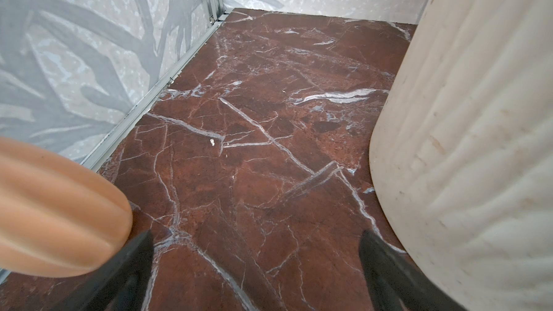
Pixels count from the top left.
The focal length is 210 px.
1. How does the arm need to move the fingertips, in the gripper frame, to reach the terracotta vase at x=41, y=213, in cm? Use signs: + is right and up and forward.
(-10.6, 0.5, 1.4)
